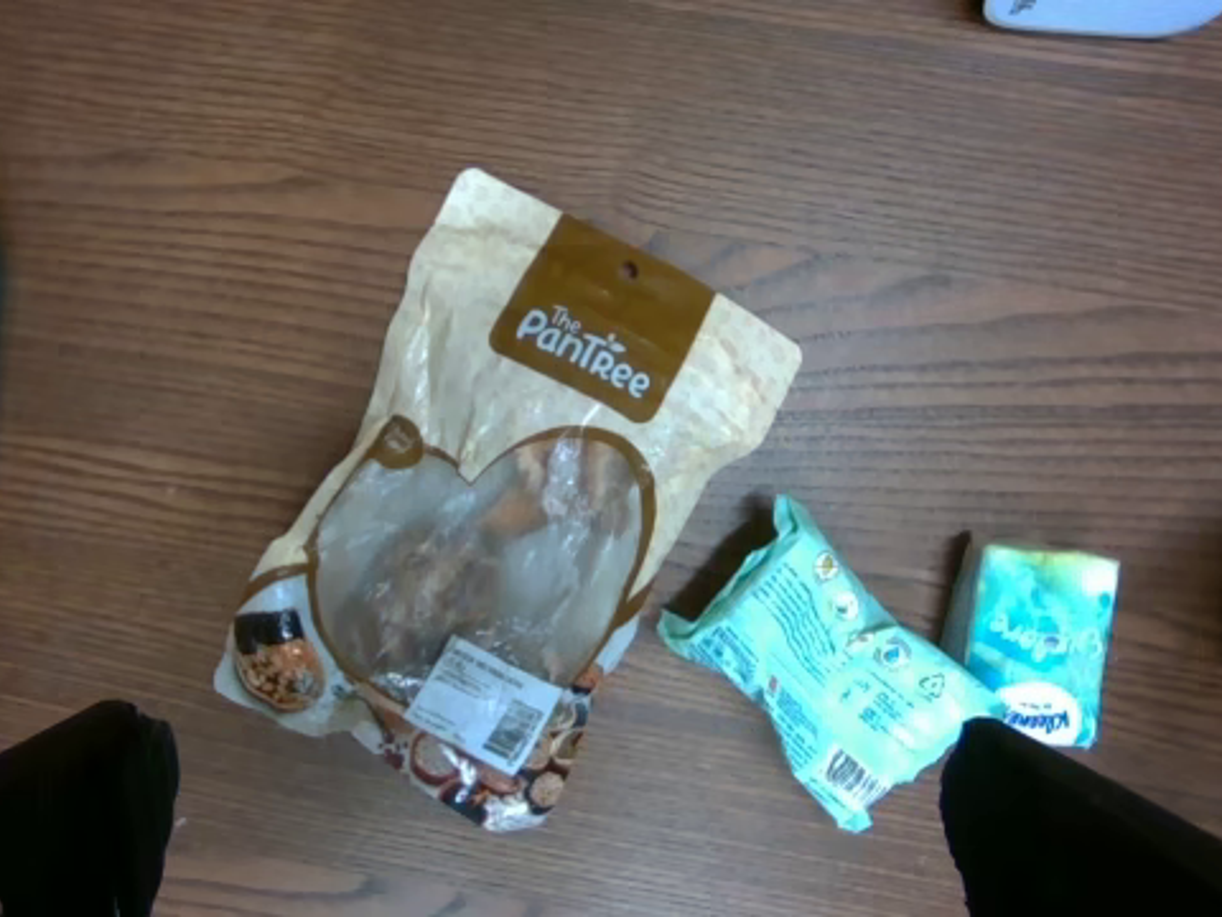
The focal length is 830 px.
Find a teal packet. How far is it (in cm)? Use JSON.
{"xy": [866, 699], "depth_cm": 31.0}
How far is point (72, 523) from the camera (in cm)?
34.7
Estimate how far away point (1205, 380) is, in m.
0.33
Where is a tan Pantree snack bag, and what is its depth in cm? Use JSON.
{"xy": [584, 380], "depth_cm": 30.5}
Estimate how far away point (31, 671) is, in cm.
35.0
